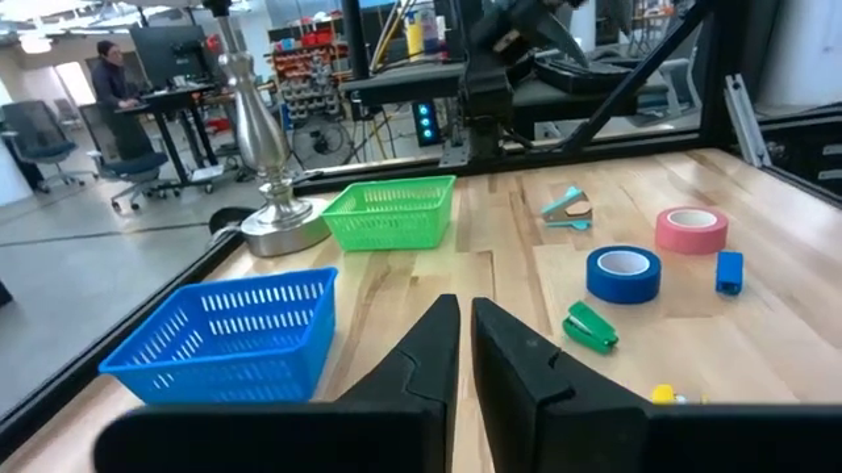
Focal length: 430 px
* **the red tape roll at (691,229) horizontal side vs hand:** Right.
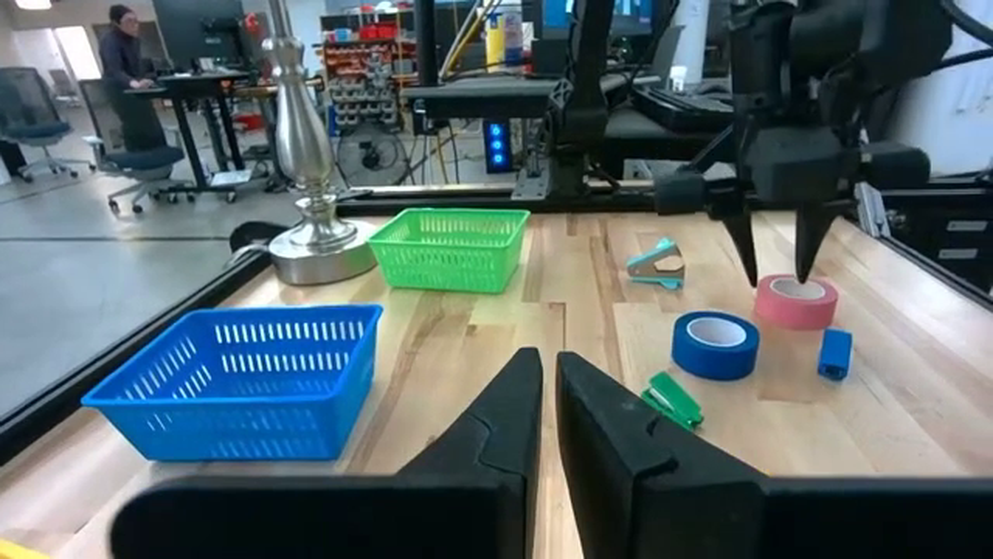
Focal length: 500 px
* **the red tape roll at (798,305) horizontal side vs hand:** Right.
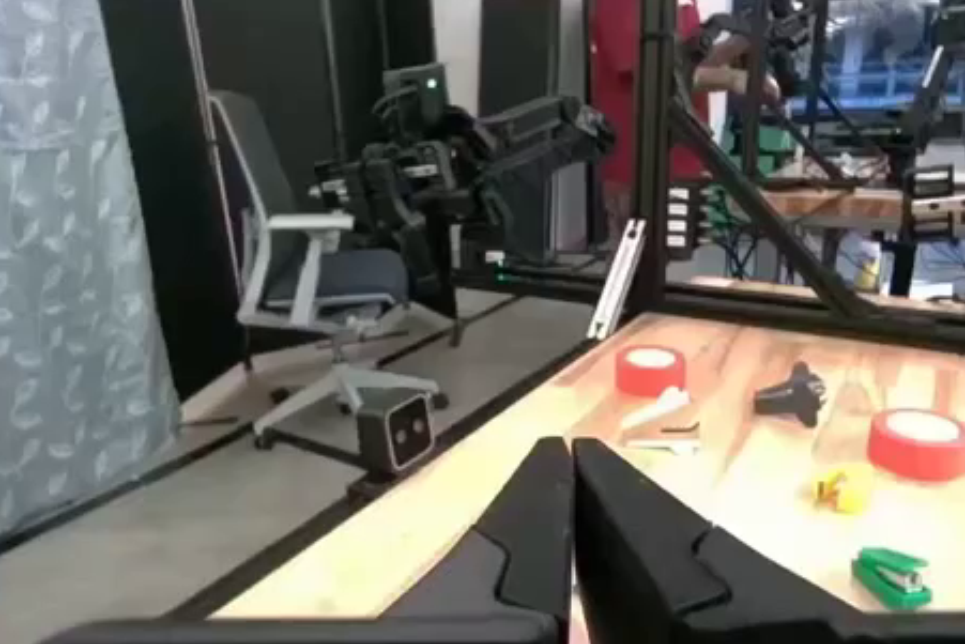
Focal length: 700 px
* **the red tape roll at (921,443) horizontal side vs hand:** Right.
